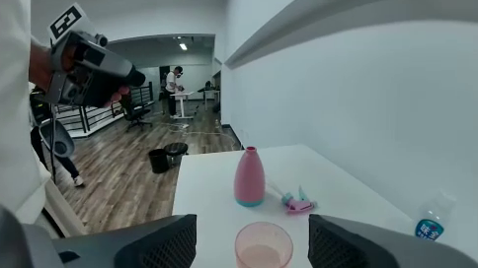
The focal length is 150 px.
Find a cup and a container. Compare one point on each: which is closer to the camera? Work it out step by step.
Cup: pixel (264, 253), depth ≈ 21.6 cm
Container: pixel (249, 176), depth ≈ 34.3 cm
Comparison: 21.6 < 34.3
Closer to the camera: cup
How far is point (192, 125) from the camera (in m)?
3.63
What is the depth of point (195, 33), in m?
2.66
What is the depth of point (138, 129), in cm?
322.1
